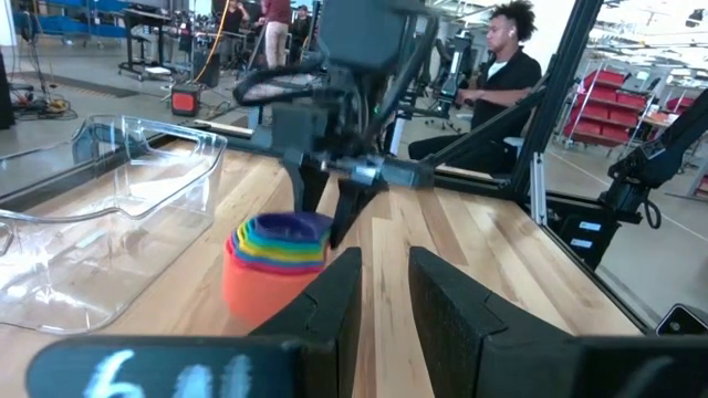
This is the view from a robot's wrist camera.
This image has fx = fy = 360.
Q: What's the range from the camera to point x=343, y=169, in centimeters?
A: 29.5
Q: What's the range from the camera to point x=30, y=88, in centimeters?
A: 332.8
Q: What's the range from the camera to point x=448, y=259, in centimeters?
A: 48.9
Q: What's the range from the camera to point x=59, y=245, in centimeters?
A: 27.1
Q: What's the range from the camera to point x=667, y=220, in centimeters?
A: 386.1
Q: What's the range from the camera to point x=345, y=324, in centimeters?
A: 6.4
